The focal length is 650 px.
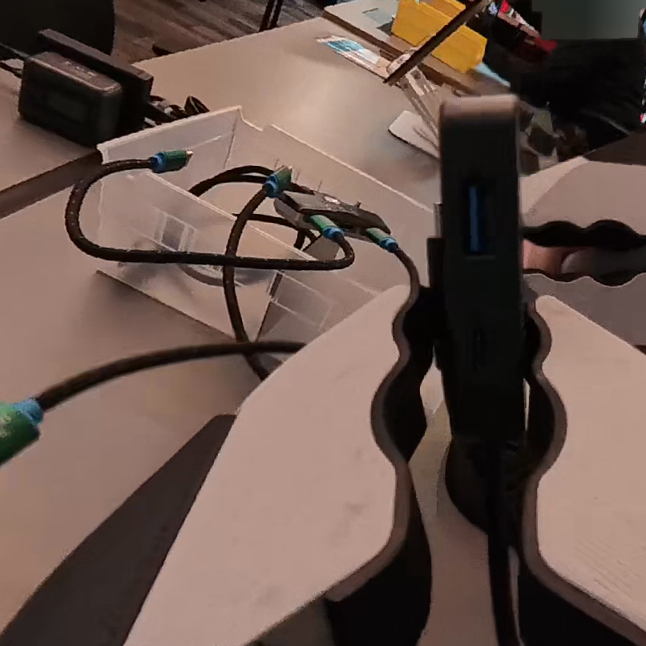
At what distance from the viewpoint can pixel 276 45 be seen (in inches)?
56.67

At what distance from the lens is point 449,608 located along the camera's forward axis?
390 mm

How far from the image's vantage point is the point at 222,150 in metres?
0.675

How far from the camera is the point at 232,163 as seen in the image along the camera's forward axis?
0.699 metres

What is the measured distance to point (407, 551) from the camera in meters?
0.076

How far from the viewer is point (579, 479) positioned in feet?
0.251

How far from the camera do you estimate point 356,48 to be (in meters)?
1.755

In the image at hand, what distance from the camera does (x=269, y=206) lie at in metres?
0.743

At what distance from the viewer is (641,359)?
9.5 cm

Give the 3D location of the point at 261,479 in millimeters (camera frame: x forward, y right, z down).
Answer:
(87, -6, 20)
